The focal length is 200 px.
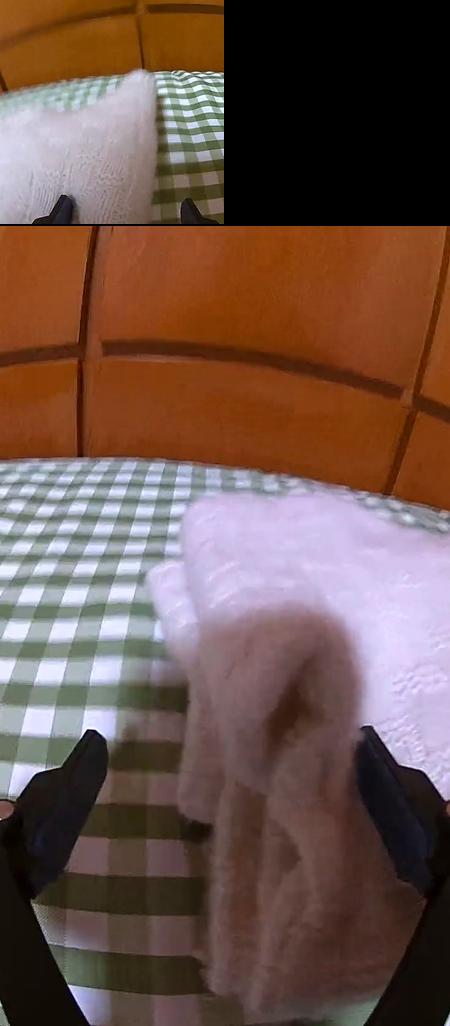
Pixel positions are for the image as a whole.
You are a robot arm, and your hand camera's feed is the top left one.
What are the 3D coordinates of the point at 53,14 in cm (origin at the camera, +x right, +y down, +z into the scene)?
(-13.0, -22.2, 39.1)

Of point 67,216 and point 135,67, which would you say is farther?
point 135,67

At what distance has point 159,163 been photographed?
187mm

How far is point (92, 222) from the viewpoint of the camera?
9.5cm

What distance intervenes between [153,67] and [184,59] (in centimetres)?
7.1

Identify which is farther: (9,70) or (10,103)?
(9,70)

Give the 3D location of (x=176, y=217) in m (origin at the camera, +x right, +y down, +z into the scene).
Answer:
(0.051, 0.082, 0.135)

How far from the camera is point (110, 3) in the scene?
36.9cm

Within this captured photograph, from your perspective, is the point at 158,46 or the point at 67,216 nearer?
the point at 67,216

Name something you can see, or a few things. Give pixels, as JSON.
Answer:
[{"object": "pants", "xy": [63, 162]}]

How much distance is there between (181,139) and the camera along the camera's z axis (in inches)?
8.23

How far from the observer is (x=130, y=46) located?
416 mm

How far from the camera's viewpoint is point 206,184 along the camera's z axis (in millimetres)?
154

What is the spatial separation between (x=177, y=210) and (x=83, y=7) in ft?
1.324

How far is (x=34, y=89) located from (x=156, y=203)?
39.5cm

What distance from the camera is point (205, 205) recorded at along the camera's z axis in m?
0.138

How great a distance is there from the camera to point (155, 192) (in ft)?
0.521

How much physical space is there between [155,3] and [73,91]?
0.242 meters
